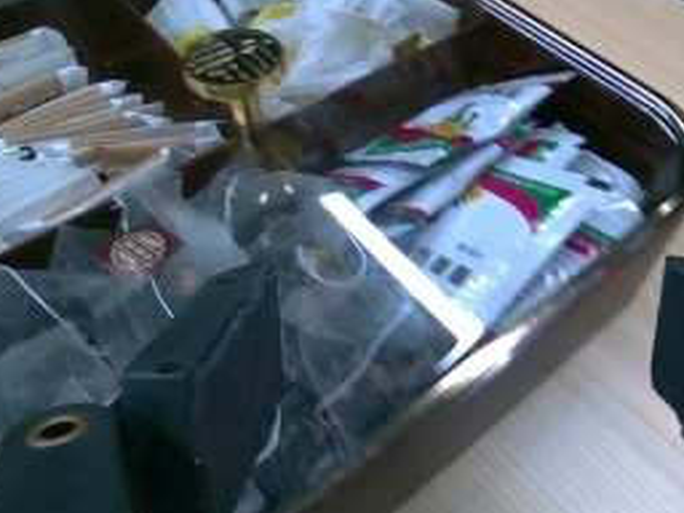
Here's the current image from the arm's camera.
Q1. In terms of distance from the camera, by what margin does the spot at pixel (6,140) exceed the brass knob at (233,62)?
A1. About 4.6 cm

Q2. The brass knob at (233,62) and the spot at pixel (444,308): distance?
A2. About 10.4 cm

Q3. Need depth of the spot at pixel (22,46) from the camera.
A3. About 25.9 cm

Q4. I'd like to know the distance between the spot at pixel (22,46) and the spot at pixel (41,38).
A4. About 0.8 cm

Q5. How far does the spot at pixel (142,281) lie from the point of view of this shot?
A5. About 17.5 cm

